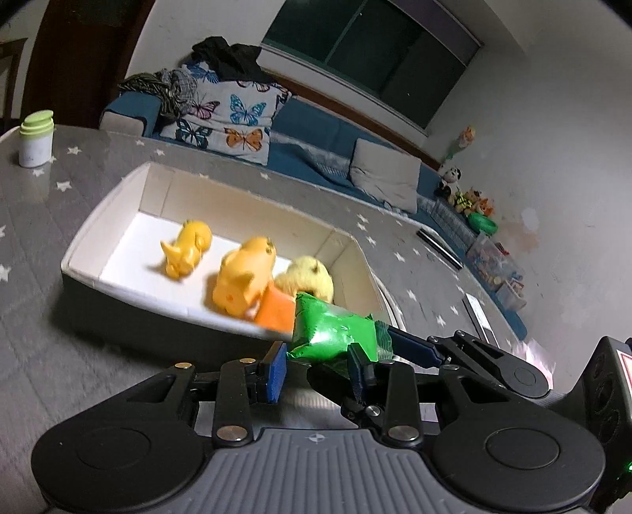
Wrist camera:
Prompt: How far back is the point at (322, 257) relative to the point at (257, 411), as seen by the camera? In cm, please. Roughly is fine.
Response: 17

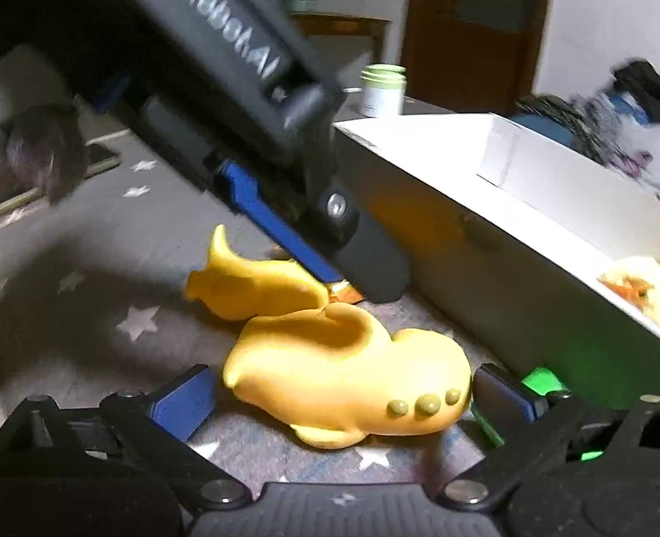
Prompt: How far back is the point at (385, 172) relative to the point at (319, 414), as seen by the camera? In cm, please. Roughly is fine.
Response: 10

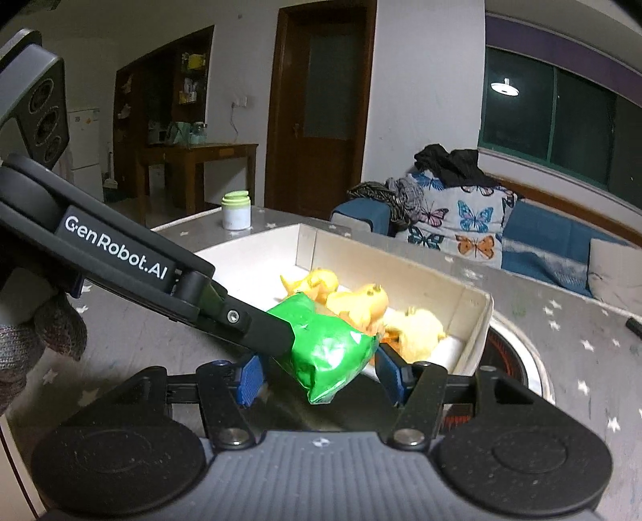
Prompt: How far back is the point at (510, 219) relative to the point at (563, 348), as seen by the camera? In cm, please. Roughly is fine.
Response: 121

